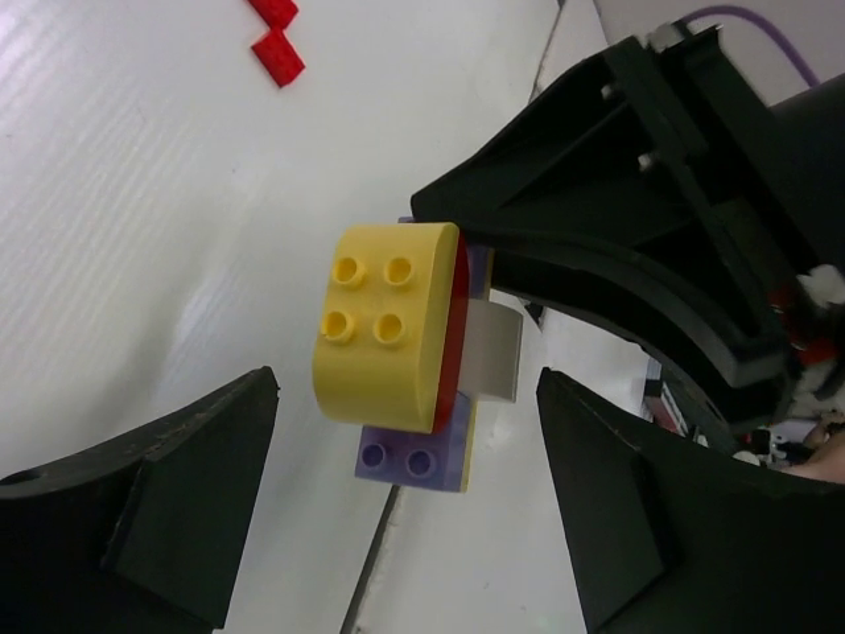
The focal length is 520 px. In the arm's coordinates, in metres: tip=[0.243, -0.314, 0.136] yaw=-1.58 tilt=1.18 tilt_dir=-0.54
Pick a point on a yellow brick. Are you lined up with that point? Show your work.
Yellow brick: pixel (386, 311)
Spot straight below the gripper: (404, 381)
Gap right in the image: about -0.011 m
Gap up in the image: about 0.020 m
Image right, in the arm's axes = (cos(yaw), sin(yaw)) = (cos(-1.58), sin(-1.58)) = (-0.009, -1.000)
Image up, in the arm's axes = (-sin(yaw), cos(yaw)) = (1.000, -0.009)
Move = gap right * image right + gap up * image up = -0.011 * (-0.009, -1.000) + 0.020 * (1.000, -0.009) = (0.020, 0.011) m
New position = tip + move = (0.243, -0.314) + (0.020, 0.011) = (0.263, -0.303) m
Distance to move = sqrt(0.020^2 + 0.011^2) = 0.023 m
Lined up (within 0.02 m)? 0.023 >= 0.02, so no
